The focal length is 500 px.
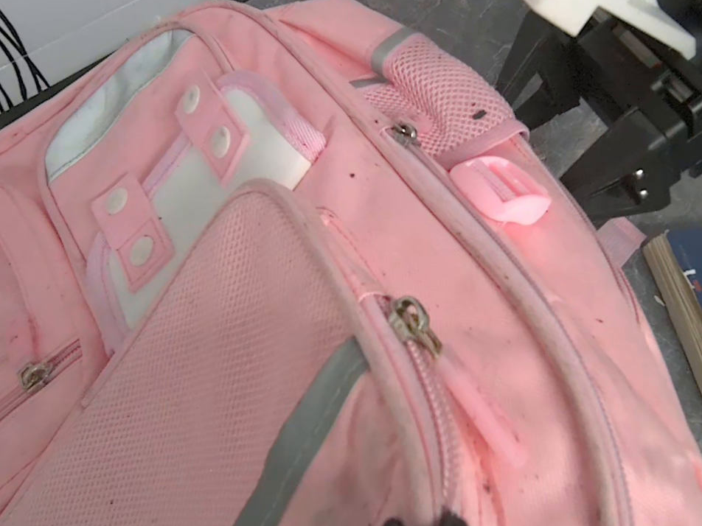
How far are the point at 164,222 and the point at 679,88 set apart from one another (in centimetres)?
23.1

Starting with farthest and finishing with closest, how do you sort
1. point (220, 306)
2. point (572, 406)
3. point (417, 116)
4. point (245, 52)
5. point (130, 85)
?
point (130, 85) → point (245, 52) → point (417, 116) → point (220, 306) → point (572, 406)

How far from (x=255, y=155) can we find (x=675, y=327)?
11.21 inches

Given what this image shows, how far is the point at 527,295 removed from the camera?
0.131 meters

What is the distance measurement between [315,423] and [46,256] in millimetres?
196

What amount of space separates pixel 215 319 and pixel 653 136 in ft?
0.618

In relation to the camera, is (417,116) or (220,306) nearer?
(220,306)

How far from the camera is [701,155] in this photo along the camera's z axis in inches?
8.41

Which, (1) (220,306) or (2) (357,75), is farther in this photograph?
(2) (357,75)

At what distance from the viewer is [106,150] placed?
10.32 inches

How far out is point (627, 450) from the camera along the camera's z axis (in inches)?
4.87

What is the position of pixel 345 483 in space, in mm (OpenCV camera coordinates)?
(0, 49, 120)

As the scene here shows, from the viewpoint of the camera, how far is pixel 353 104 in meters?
0.191

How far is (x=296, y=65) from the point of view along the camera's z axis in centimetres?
21.0

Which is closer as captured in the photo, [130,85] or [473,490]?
[473,490]

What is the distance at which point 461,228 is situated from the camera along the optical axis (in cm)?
14.9

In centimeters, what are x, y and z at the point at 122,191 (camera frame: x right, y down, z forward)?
(-10.3, -3.1, 24.9)

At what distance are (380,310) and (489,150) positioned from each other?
8.8 centimetres

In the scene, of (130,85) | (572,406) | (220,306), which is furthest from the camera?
(130,85)

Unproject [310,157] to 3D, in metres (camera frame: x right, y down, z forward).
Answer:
(-0.013, -0.036, 0.184)

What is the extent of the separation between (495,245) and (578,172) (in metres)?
0.109

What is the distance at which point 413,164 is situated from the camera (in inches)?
6.62

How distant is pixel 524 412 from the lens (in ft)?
0.370
